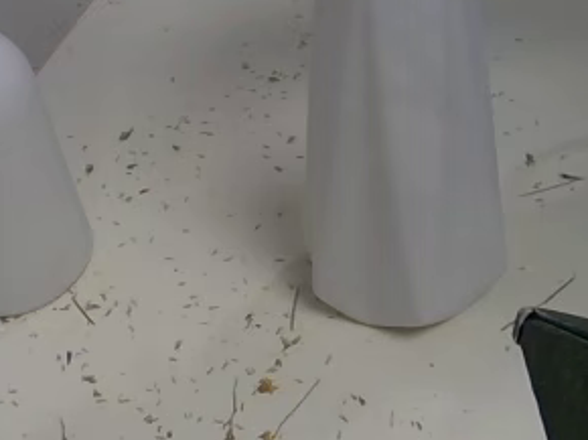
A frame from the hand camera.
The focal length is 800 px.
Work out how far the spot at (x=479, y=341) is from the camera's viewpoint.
Maybe 306 mm.
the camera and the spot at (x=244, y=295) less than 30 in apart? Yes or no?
Yes
